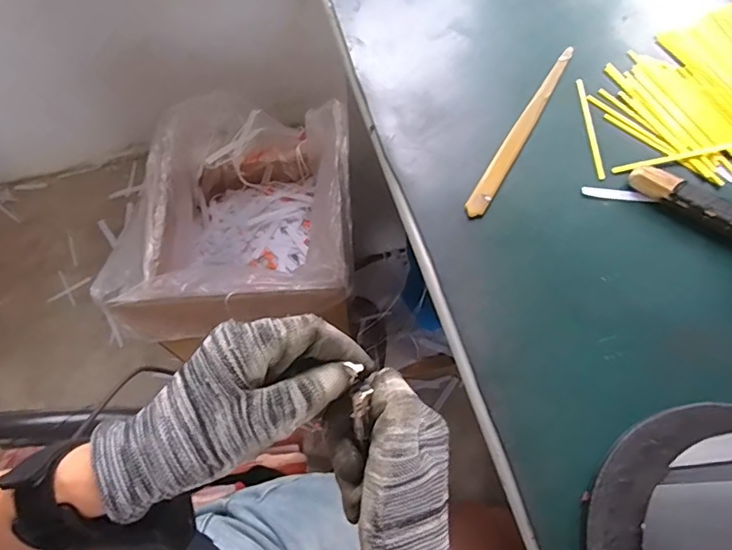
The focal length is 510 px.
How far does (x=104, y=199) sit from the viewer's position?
1260mm

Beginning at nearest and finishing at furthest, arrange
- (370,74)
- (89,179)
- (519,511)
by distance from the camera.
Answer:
(519,511) < (370,74) < (89,179)

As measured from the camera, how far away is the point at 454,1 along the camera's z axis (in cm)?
52.0

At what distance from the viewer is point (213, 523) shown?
1.474ft

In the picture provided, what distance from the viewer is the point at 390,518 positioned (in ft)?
0.819

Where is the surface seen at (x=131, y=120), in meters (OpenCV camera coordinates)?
(-0.566, -0.371, 1.237)

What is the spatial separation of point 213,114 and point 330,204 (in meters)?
0.405

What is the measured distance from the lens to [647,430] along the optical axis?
347 millimetres

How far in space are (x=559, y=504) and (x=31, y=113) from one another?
4.384ft

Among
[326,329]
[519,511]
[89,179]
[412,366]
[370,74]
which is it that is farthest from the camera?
[89,179]

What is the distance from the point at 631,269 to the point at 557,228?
2.53 inches

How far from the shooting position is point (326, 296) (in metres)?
0.738

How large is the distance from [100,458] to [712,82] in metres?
0.575

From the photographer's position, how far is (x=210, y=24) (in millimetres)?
1154

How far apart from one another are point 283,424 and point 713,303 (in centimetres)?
34.7

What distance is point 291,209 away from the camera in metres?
1.040

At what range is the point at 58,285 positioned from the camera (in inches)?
45.34

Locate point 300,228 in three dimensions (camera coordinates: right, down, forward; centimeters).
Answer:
(-13.1, -9.3, 102.5)

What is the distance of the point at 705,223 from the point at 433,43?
0.959 ft

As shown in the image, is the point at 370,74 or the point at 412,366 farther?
the point at 412,366

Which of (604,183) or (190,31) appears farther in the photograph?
(190,31)

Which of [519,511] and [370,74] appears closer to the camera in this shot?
[519,511]

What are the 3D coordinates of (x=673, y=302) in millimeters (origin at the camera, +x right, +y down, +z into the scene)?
(239, 22, 400)
